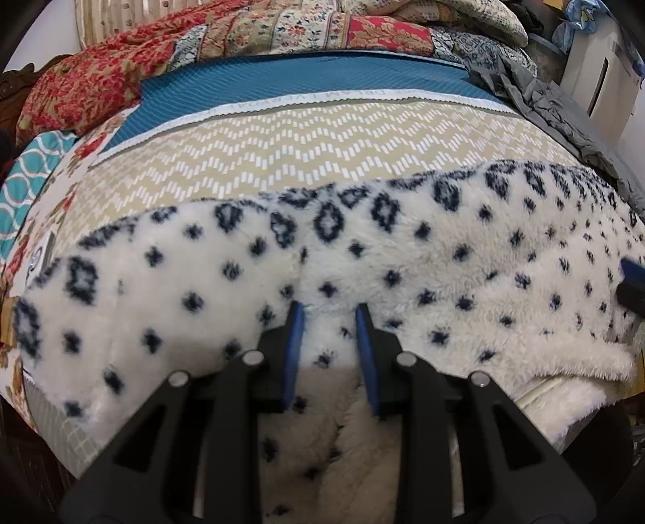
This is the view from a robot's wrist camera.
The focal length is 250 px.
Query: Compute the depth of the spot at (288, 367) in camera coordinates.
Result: Roughly 8.0 cm from the viewpoint.
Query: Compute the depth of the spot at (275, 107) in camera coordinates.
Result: Roughly 30.2 cm from the viewpoint.
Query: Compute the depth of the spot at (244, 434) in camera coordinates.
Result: Roughly 4.8 cm from the viewpoint.
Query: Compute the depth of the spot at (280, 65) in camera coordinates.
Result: Roughly 41.6 cm from the viewpoint.
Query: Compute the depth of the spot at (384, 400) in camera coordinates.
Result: Roughly 6.5 cm from the viewpoint.
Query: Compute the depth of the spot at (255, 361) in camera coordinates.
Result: Roughly 7.6 cm from the viewpoint.
